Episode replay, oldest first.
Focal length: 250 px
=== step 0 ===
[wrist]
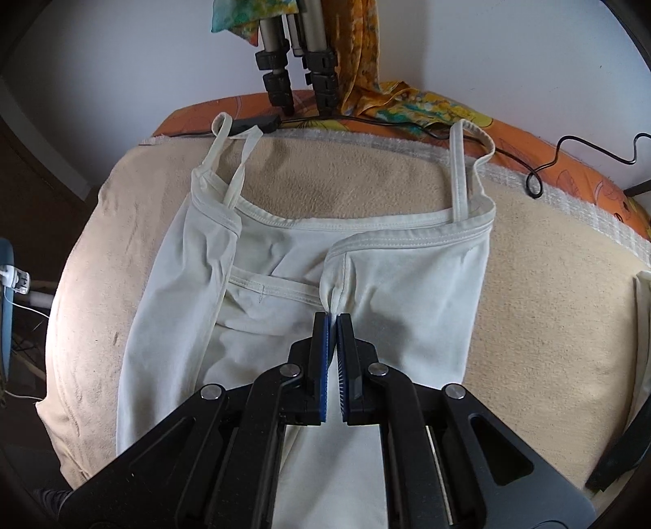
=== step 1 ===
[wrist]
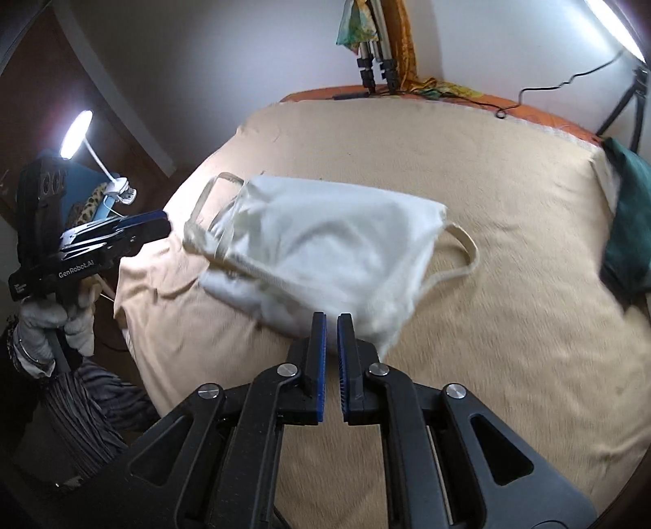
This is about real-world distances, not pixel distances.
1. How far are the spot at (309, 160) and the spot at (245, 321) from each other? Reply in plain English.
roughly 25.6 cm
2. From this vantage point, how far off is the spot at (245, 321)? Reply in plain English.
About 25.2 cm.
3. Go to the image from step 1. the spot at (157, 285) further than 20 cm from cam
yes
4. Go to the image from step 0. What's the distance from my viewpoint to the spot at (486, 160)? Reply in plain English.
16.8 cm, roughly.
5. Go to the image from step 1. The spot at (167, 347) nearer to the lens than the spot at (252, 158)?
yes
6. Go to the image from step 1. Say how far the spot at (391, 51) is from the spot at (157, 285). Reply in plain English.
Around 56.4 cm.
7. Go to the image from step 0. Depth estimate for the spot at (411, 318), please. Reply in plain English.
It's about 12.1 cm away.
